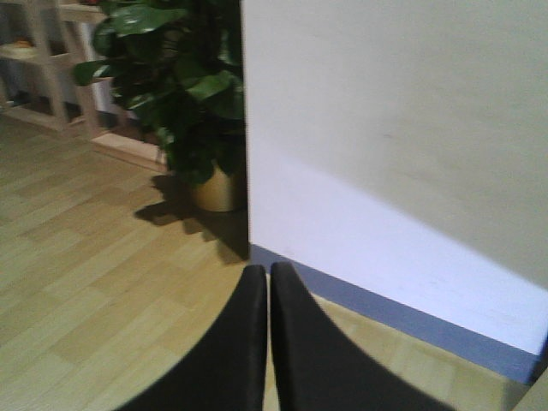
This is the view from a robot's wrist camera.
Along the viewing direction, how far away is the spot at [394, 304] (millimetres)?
1184 mm.
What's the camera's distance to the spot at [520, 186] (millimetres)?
I'd estimate 873 mm.
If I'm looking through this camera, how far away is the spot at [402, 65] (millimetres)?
Roughly 883 mm.
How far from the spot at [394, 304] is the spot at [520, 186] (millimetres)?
Close to 480 mm.
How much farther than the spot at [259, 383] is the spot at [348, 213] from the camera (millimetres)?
Depth difference is 1048 mm.
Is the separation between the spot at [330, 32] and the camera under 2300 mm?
yes
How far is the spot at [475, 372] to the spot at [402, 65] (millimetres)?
810 mm
